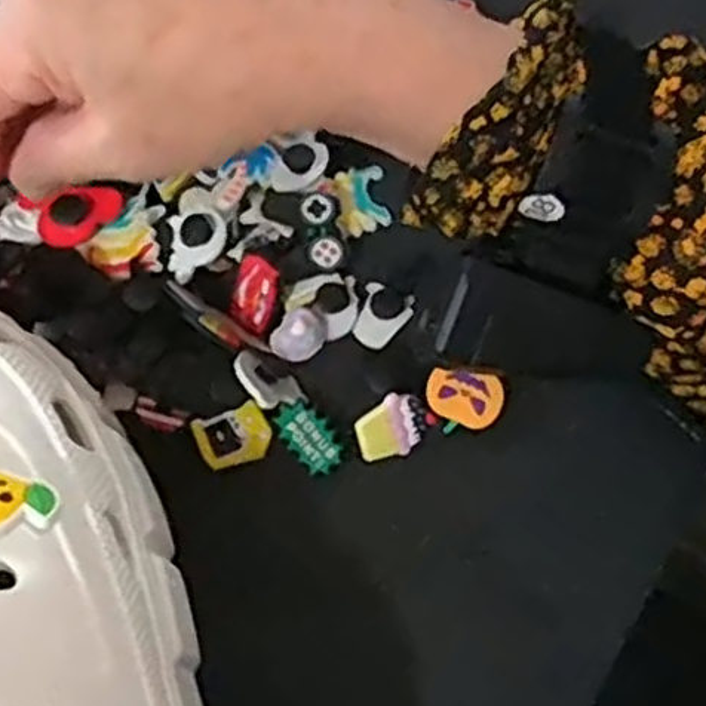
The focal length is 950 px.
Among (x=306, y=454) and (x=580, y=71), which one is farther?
(x=306, y=454)

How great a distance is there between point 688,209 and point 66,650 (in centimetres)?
19.1

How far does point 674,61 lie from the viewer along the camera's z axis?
265 mm

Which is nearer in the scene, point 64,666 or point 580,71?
point 64,666

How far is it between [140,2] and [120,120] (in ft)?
0.104

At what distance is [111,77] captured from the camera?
24.3 cm

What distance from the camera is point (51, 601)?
21.8 centimetres

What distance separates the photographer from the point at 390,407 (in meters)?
0.308

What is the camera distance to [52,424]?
253 millimetres

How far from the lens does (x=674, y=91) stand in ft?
0.850

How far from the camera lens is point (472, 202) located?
26.0cm

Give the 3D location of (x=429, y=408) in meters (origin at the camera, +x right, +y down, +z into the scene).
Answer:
(0.025, 0.018, 0.314)

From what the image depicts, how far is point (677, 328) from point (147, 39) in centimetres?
17.1

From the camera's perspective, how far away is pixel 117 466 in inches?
10.43

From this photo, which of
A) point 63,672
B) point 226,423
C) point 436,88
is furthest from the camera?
point 226,423

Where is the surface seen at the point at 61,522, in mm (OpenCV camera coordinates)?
(-69, 40, 232)

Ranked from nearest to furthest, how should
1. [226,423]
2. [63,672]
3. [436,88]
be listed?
[63,672] < [436,88] < [226,423]

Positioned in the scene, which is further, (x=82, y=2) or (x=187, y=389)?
(x=187, y=389)

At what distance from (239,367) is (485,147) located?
11.1 cm

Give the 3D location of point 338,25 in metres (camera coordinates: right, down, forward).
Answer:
(-0.004, -0.085, 0.241)

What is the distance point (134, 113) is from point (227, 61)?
2.9 centimetres

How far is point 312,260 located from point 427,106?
9.1 cm

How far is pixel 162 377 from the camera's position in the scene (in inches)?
12.52
